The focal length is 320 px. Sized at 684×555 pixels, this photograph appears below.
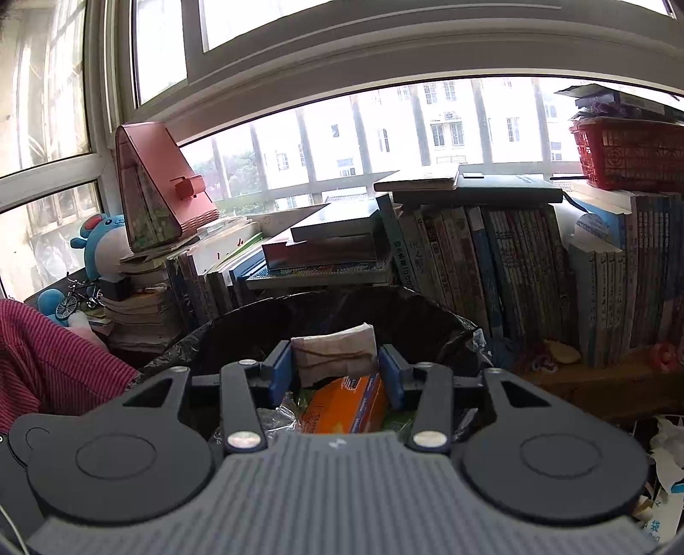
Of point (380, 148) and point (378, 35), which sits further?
point (380, 148)

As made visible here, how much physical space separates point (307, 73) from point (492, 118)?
0.32m

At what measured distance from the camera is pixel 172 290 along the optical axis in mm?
445

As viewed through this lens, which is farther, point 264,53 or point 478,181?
point 264,53

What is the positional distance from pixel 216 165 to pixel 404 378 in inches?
28.29

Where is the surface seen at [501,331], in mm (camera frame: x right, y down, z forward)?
(218, 76, 385)

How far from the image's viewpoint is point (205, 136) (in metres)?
0.57

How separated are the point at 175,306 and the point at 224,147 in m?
0.39

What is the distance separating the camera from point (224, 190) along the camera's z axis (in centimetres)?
69.9

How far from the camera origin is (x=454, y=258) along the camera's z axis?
376mm

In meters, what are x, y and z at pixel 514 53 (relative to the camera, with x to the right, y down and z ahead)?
(0.258, -0.325, 0.330)

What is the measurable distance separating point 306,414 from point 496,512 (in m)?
0.24

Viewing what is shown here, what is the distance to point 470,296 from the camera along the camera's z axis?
0.39 metres

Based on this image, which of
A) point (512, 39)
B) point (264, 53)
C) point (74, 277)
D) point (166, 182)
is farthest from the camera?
point (74, 277)

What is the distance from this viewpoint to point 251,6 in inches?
17.45

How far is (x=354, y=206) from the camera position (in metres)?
0.43

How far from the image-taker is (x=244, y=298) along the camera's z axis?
1.467 feet
